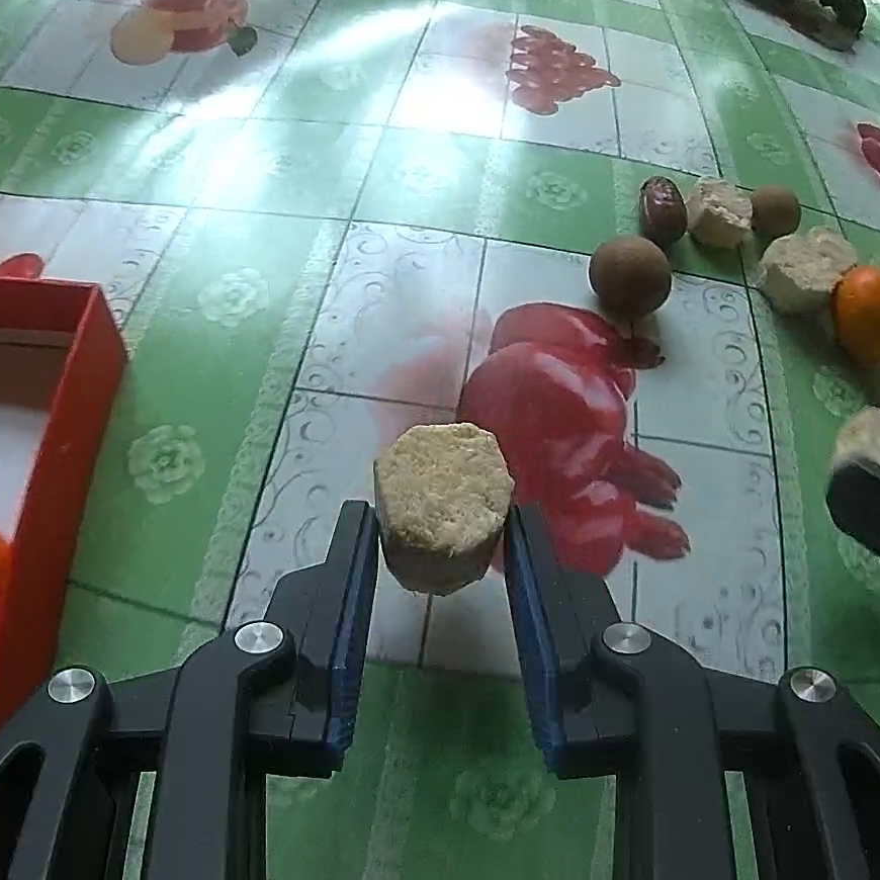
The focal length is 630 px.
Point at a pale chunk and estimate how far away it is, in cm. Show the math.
Pixel: (442, 479)
Opposite edges: (440, 425), (451, 592)
Span in the image = √((451 - 440)² + (592 - 425)²) = 167 px
Real span ≈ 3.3 cm
Depth = focal length × real span / span in the image = 630 × 3.3 / 167 = 12.4 cm
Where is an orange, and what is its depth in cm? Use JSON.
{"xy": [869, 296], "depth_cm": 17.2}
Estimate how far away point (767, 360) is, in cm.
18.7
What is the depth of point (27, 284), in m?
0.148
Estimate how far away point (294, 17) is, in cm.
27.8
